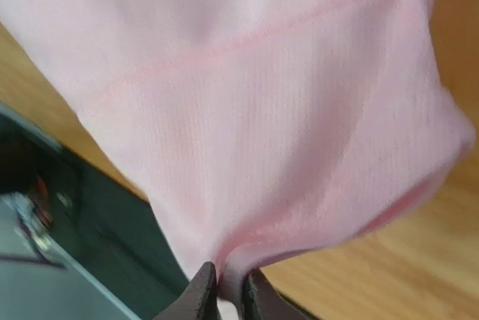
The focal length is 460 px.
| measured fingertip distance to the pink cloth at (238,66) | 80 millimetres |
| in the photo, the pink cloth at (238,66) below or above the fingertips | above |
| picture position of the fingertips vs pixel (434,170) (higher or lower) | lower |
